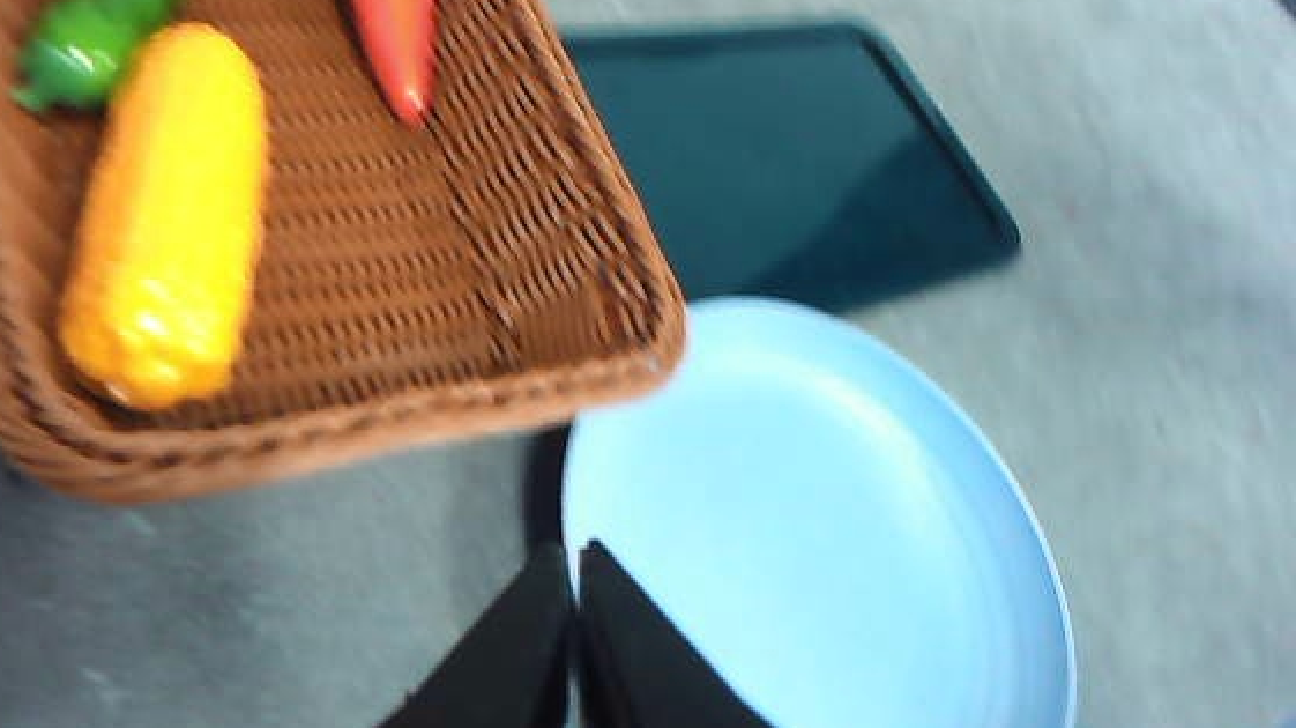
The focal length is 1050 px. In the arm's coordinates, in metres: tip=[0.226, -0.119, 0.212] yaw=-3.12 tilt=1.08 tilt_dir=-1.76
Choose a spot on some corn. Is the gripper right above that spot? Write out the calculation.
Corn: at (172, 216)
Going straight down, the gripper lands: below the picture
Gap right in the picture ≈ -0.071 m
Gap up in the picture ≈ 0.147 m
Picture right, in the arm's axes = (cos(yaw), sin(yaw)) = (cos(-3.12), sin(-3.12)) = (-1.000, -0.022)
Picture up, in the arm's axes = (-sin(yaw), cos(yaw)) = (0.022, -1.000)
Move = gap right · picture right + gap up · picture up = -0.071 · (-1.000, -0.022) + 0.147 · (0.022, -1.000) = (0.074, -0.145) m
Goal = tip + move = (0.226, -0.119) + (0.074, -0.145) = (0.300, -0.264) m
Distance to move = √(0.074² + (-0.145)²) = 0.163 m
Lined up (within 0.02 m)? 0.163 ≥ 0.02, so no
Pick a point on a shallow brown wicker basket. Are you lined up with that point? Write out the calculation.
Shallow brown wicker basket: at (532, 257)
Going straight down, the gripper lands: below the picture
Gap right in the picture ≈ 0.041 m
Gap up in the picture ≈ 0.193 m
Picture right, in the arm's axes = (cos(yaw), sin(yaw)) = (cos(-3.12), sin(-3.12)) = (-1.000, -0.022)
Picture up, in the arm's axes = (-sin(yaw), cos(yaw)) = (0.022, -1.000)
Move = gap right · picture right + gap up · picture up = 0.041 · (-1.000, -0.022) + 0.193 · (0.022, -1.000) = (-0.037, -0.194) m
Goal = tip + move = (0.226, -0.119) + (-0.037, -0.194) = (0.189, -0.313) m
Distance to move = √((-0.037)² + (-0.194)²) = 0.197 m
Lined up (within 0.02 m)? 0.197 ≥ 0.02, so no
